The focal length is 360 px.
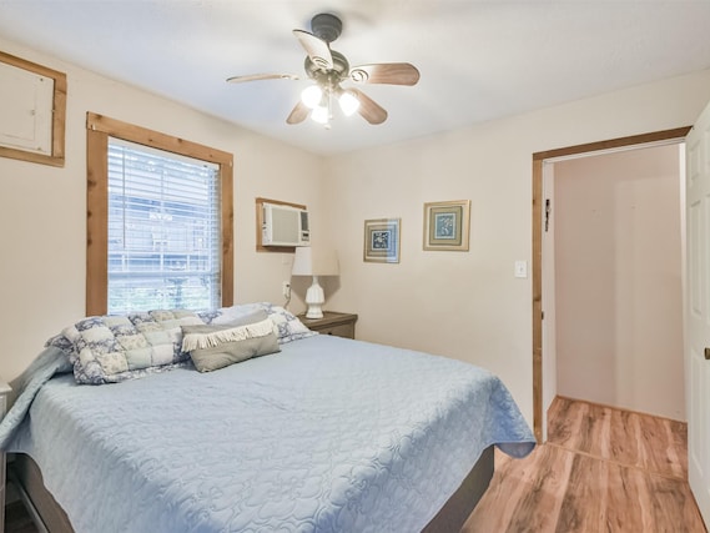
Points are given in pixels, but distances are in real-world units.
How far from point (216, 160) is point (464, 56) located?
1914mm

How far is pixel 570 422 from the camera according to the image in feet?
9.26

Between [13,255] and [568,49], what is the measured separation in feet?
9.95

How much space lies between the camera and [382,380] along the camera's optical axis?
67.5 inches

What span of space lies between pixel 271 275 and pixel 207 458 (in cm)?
226

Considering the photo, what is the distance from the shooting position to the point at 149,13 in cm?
167

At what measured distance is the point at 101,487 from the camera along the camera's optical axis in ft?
3.74

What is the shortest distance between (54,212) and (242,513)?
2046 mm

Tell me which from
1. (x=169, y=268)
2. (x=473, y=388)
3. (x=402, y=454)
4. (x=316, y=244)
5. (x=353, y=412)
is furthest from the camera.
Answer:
(x=316, y=244)

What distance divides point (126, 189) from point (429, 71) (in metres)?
2.02

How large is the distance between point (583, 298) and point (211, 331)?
122 inches

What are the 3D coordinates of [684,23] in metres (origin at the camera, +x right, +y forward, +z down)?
(1.50, 1.57, -1.10)

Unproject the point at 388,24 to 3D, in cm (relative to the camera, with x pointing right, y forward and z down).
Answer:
(16, 165, -111)

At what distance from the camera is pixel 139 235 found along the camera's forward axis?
8.12 ft

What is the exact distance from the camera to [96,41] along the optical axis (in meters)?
1.91

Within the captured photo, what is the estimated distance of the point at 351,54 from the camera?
74.5 inches

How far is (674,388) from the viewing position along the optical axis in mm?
2782

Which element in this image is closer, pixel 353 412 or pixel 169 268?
pixel 353 412

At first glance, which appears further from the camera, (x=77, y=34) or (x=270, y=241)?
(x=270, y=241)

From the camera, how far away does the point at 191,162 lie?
108 inches

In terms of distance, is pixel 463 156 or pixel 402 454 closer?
pixel 402 454

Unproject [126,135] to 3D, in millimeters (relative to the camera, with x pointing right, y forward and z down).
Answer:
(-1426, 2346, -822)

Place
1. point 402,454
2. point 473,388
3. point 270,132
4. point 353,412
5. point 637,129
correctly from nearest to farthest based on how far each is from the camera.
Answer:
point 402,454
point 353,412
point 473,388
point 637,129
point 270,132
